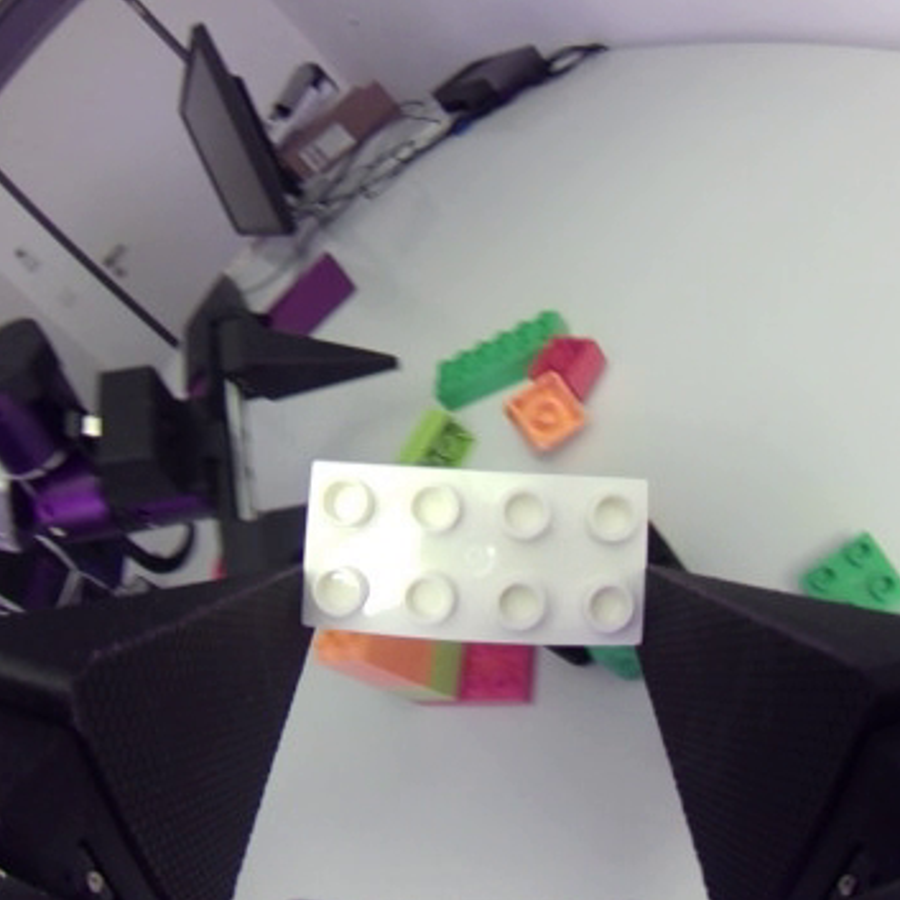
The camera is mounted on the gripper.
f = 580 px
How broad is the white eight-stud brick in centimetres? Leave out the unit. -> 3.4
Guess how far the white eight-stud brick is from the lens. (in centimetres) Leave out the unit. -> 11.3
What size is the white eight-stud brick along its longest edge in centimetres? Leave out the unit. -> 6.8
